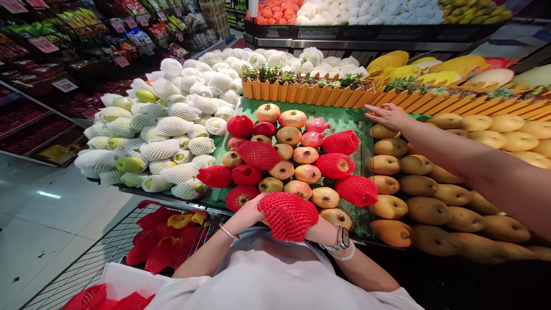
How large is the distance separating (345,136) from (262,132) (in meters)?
0.270

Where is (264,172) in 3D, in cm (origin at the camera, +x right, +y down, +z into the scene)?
(-4.1, 8.4, 49.1)

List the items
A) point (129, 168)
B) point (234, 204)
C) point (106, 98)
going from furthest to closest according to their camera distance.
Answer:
point (106, 98) > point (129, 168) > point (234, 204)

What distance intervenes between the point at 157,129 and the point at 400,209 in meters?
0.821

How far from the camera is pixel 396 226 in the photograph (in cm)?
40.0

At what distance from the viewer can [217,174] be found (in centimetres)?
38.7

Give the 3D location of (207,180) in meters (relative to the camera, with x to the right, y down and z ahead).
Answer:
(-0.193, 0.097, 0.372)

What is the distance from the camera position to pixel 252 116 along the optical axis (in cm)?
61.5

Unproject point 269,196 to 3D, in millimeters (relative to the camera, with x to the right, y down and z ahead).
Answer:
(-15, 122, 310)

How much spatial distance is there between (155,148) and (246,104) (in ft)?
1.438

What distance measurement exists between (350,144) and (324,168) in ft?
0.414

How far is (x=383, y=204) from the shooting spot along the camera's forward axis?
43.4 centimetres

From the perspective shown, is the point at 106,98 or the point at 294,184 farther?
the point at 106,98

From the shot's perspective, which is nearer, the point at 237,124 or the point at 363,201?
the point at 363,201

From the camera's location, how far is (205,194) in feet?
1.525

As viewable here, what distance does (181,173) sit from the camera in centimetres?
43.7

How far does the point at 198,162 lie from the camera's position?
0.473 m

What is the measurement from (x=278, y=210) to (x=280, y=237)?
0.238ft

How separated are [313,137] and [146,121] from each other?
0.603m

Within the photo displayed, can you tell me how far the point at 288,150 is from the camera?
485 mm

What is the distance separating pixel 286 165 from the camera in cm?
44.1

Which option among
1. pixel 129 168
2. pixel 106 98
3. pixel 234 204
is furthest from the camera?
pixel 106 98

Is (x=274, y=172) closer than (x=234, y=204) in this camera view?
No
